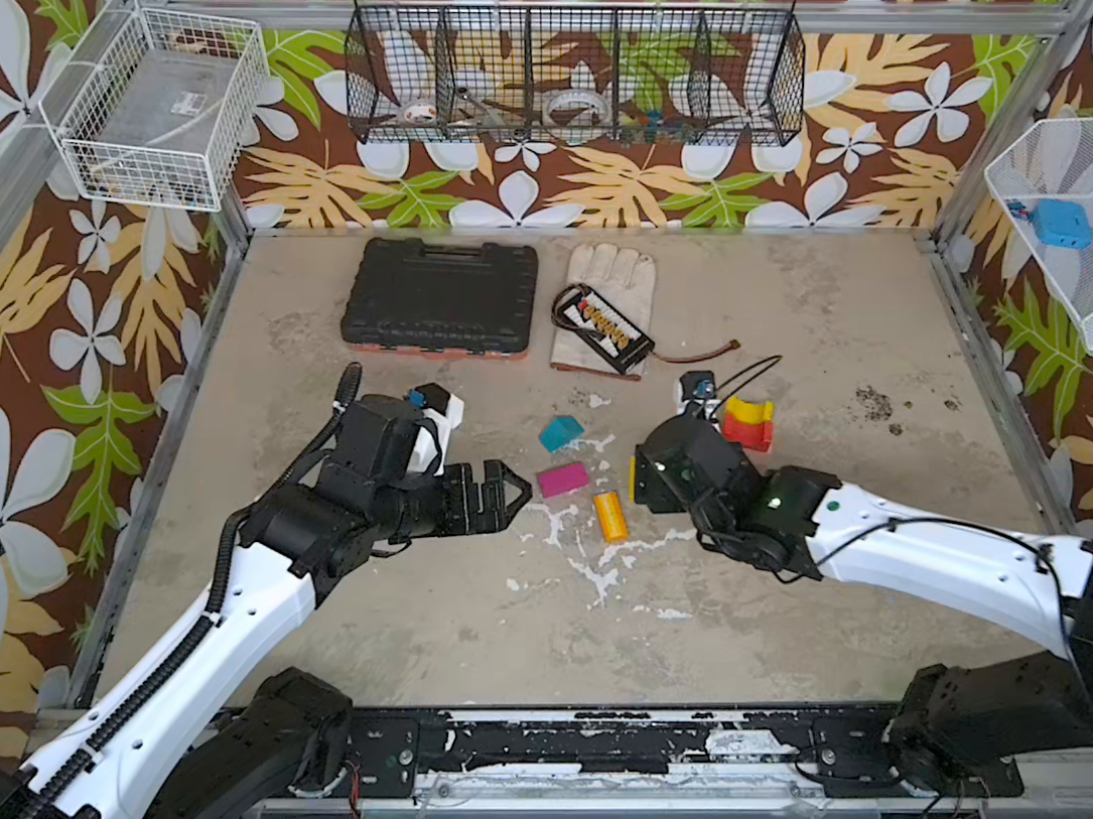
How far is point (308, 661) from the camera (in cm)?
81.8
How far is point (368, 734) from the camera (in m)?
0.770
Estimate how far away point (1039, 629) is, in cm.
46.0
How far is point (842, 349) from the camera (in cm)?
109.0
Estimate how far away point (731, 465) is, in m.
0.644
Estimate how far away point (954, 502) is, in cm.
94.5
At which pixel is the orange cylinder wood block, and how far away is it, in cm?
(615, 524), 90.2 cm
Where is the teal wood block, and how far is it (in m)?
(555, 435), 0.977 m
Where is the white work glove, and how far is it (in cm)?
(624, 278), 115.1 cm
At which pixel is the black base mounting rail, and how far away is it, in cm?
(764, 753), 76.5 cm
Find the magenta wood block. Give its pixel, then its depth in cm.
(555, 482), 95.8 cm
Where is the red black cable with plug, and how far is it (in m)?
(734, 344), 1.083 m
